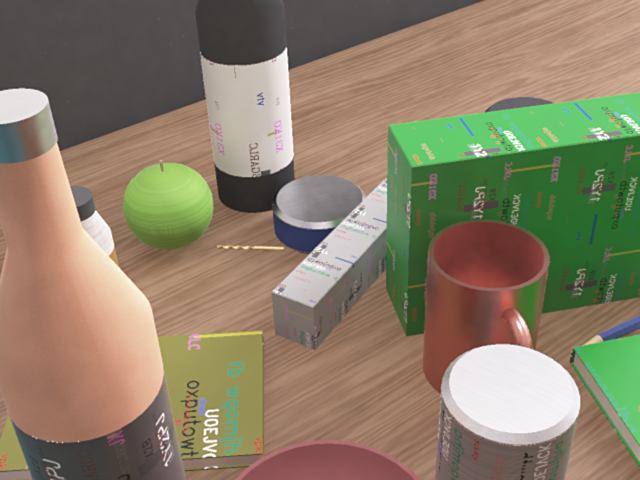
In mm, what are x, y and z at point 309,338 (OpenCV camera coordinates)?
(-8, 75, 640)

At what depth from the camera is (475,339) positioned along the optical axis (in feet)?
1.826

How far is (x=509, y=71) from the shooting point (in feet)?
3.376

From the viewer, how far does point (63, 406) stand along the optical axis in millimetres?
371

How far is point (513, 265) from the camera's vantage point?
1.976 feet

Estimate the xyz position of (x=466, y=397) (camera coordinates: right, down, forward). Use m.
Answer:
(0.079, 0.084, 0.452)

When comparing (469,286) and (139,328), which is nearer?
(139,328)

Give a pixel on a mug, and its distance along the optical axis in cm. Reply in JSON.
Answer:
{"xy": [480, 308], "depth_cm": 54.0}

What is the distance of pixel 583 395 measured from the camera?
1.961ft

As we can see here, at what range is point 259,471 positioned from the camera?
0.521m

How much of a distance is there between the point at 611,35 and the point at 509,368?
30.43 inches

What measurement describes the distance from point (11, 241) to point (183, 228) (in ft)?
1.216

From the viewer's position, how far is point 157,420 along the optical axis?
16.23 inches

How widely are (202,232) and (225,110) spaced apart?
109mm

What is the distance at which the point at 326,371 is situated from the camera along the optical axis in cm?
62.6

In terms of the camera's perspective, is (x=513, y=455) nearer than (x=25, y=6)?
Yes

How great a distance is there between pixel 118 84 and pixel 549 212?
53.2 centimetres
